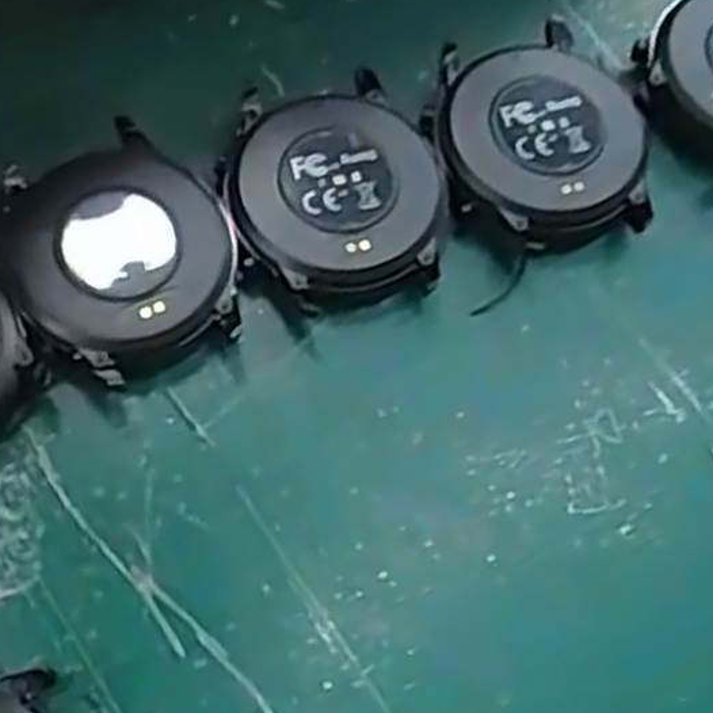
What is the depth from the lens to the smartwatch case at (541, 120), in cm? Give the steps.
Edge pixels: (550, 17), (549, 250)
True size parallel to the image plane ≈ 5.0 cm
Size in pixels = √((550 − 549)² + (250 − 17)²) = 233 px
Focal length ≈ 1080 px
Distance = focal length × true size / size in pixels = 1080 × 5.0 / 233 = 23.2 cm
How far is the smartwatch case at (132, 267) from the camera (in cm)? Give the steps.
Edge pixels: (11, 167), (116, 387)
True size parallel to the image plane ≈ 4.9 cm
Size in pixels = √((116 − 11)² + (387 − 167)²) = 244 px
Distance = focal length × true size / size in pixels = 1080 × 4.9 / 244 = 21.7 cm
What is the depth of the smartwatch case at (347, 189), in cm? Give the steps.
Edge pixels: (357, 69), (355, 306)
True size parallel to the image plane ≈ 4.9 cm
Size in pixels = √((357 − 355)² + (306 − 69)²) = 237 px
Distance = focal length × true size / size in pixels = 1080 × 4.9 / 237 = 22.3 cm
